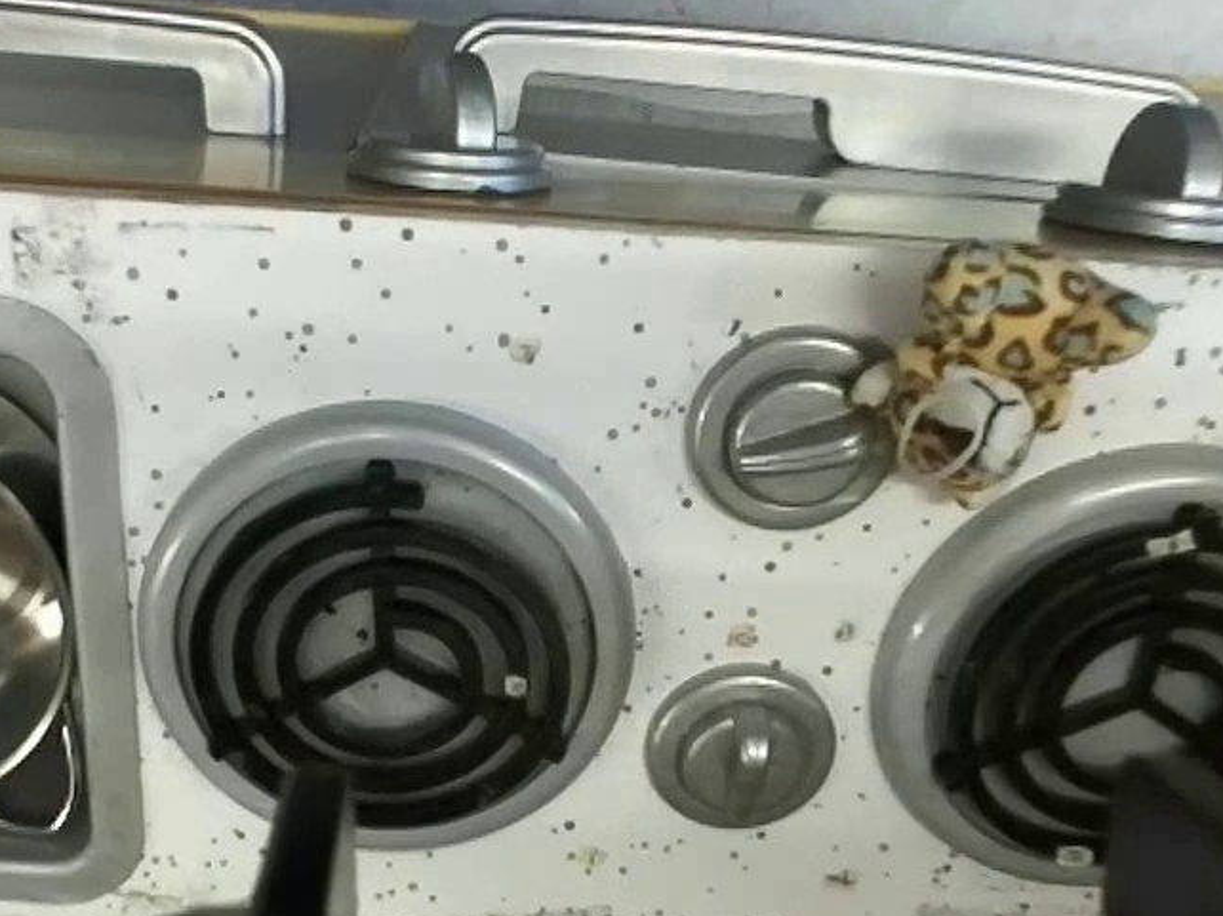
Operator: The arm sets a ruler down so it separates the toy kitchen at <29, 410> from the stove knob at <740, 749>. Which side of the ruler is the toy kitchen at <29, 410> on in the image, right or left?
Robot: left
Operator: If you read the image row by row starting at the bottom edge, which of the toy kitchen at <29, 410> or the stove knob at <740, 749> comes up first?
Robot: the stove knob
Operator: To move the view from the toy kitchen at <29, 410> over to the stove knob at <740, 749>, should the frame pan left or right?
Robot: right
